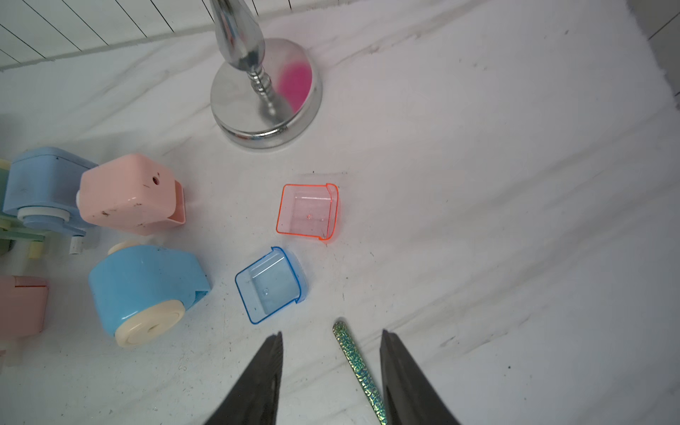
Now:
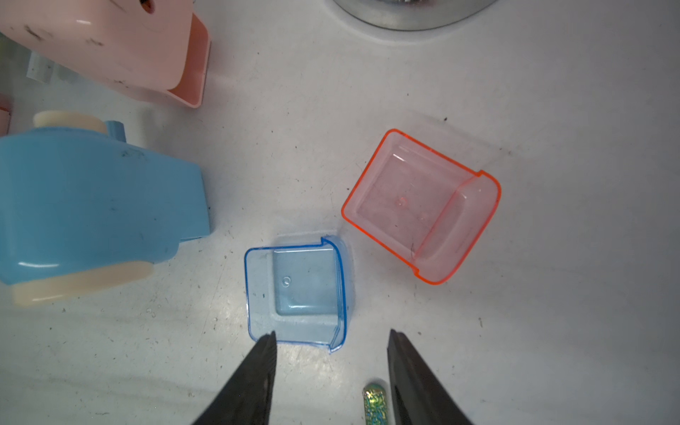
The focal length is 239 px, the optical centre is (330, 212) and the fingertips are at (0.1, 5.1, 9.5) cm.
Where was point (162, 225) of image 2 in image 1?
[184, 280]
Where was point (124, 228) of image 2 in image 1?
[168, 283]
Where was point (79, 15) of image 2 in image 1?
[131, 196]
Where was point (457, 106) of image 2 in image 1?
[316, 164]
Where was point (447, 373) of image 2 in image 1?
[370, 290]
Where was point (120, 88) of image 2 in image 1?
[139, 229]
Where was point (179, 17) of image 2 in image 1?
[170, 182]
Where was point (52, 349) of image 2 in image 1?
out of view
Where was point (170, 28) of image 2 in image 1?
[167, 187]
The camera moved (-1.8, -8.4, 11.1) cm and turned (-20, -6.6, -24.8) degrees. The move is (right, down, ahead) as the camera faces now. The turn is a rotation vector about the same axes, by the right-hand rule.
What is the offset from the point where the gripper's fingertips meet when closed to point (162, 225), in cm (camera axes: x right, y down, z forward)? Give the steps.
In image 1: (184, 280)
Lens distortion: small
With the camera's turn undone = (184, 280) rotated by (20, 6.6, 24.8) degrees = (222, 138)
Shift in y = 138 − 225 = -87 px
Pixels from centre = 138 − 212 = -74 px
Depth = (focal length × move down − pixels from centre × move ahead) / shift = (239 × (-8.4) − (-74) × 11.1) / (-87) = (-2007.6 − (-821.4)) / (-87) = -1186.2 / (-87) = 13.6 cm
Right of the camera = (x − centre x) × depth / focal length = (162 − 330) × 13.6 / 239 = -9.6 cm
Down from the camera = (y − centre y) × depth / focal length = (225 − 212) × 13.6 / 239 = 0.7 cm
Offset = (right, down, depth) − fingertips = (-9.6, 0.7, 13.6) − (0.1, 5.1, 9.5) = (-9.7, -4.4, 4.1) cm
If I closed now, would that point be between the fingertips? no
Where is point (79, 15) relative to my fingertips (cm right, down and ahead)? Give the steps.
In image 1: (131, 196)
Lens distortion: small
With the camera's turn undone = (131, 196) rotated by (20, 6.6, 24.8) degrees = (192, 29)
Shift in x = 192 − 79 = 113 px
Pixels from centre = 192 − 330 = -138 px
Depth = (focal length × move right − pixels from centre × move ahead) / shift = (239 × (-1.8) − (-138) × 11.1) / 113 = (-430.2 − (-1531.8)) / 113 = 1101.6 / 113 = 9.7 cm
Right of the camera ≈ -10.3 cm
Down from the camera ≈ -7.5 cm
Offset = (right, down, depth) − fingertips = (-10.3, -7.5, 9.7) − (0.1, 5.1, 9.5) = (-10.4, -12.6, 0.2) cm
If I closed now, would that point be between the fingertips? no
